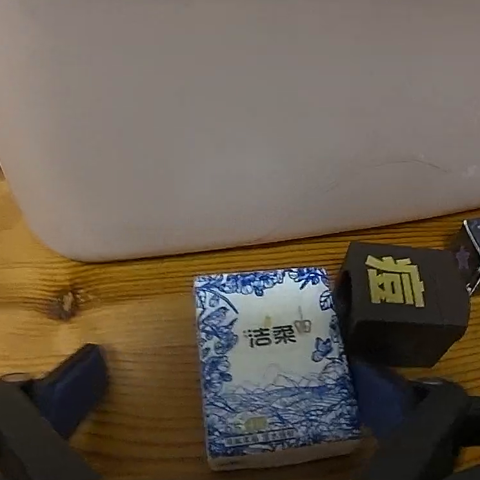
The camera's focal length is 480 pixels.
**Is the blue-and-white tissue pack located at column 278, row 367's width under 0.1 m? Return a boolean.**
true

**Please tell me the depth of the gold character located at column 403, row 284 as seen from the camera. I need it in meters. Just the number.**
0.150

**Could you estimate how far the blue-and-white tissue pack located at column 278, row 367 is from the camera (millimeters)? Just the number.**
139

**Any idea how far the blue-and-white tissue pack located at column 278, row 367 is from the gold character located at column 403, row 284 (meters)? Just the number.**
0.050

